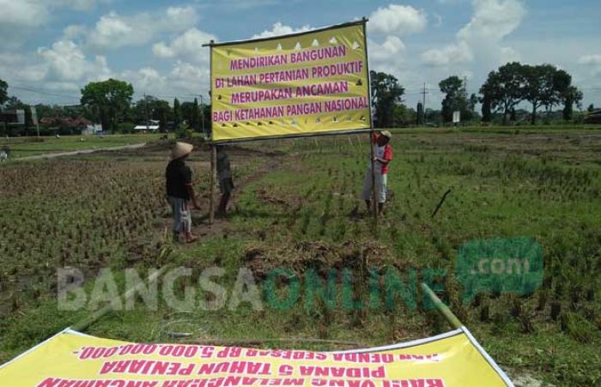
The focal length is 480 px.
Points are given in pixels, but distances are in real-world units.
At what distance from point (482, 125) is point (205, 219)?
78.8 meters

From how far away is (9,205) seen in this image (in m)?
10.3

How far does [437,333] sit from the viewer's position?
166 inches

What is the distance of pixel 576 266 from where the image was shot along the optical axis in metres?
5.77

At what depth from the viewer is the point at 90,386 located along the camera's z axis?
3.12m

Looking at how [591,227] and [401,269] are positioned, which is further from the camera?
[591,227]

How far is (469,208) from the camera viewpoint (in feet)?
30.9

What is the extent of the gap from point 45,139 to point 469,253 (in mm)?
57787

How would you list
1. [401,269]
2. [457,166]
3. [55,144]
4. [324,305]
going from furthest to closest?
1. [55,144]
2. [457,166]
3. [401,269]
4. [324,305]

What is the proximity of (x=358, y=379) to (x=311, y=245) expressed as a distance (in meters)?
3.04

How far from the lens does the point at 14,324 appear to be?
14.5ft

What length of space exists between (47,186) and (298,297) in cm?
1090

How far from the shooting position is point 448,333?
3.84 metres

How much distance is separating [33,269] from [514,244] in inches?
251

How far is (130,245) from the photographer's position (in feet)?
23.2

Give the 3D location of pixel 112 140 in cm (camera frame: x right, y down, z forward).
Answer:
(-2171, -613, 5506)

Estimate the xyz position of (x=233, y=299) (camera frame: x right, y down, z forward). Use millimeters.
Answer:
(-693, 1109, 4977)

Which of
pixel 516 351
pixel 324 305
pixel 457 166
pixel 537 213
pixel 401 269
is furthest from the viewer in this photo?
pixel 457 166

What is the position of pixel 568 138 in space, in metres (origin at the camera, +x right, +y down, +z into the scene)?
(19.88, -4.07, 35.41)

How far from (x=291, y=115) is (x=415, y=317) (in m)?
4.77

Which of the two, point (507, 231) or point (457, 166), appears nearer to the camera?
point (507, 231)

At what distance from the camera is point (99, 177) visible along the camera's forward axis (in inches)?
613
